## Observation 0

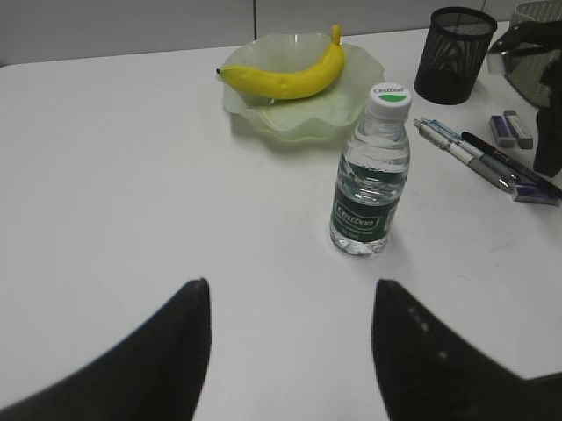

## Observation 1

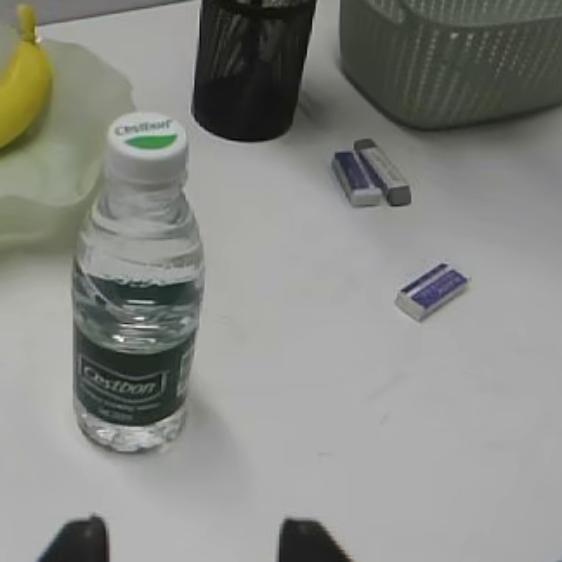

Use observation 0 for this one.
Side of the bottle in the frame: right.
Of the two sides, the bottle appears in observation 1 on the left.
